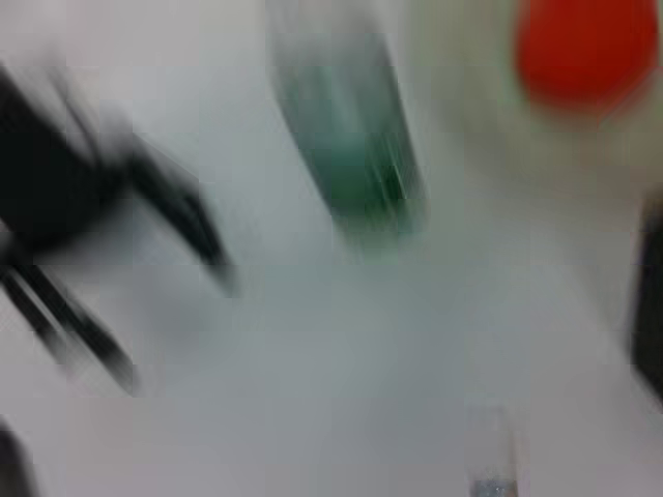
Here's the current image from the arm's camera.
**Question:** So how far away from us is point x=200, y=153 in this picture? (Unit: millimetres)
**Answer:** 435 mm.

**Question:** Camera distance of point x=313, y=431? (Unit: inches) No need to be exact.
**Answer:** 13 in.

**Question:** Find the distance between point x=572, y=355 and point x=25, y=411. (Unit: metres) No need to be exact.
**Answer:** 0.32 m.

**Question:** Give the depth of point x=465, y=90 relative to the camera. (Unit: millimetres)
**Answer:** 390 mm.

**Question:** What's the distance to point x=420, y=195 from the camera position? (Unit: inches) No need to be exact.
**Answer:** 15 in.

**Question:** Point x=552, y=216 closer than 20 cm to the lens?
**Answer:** No.

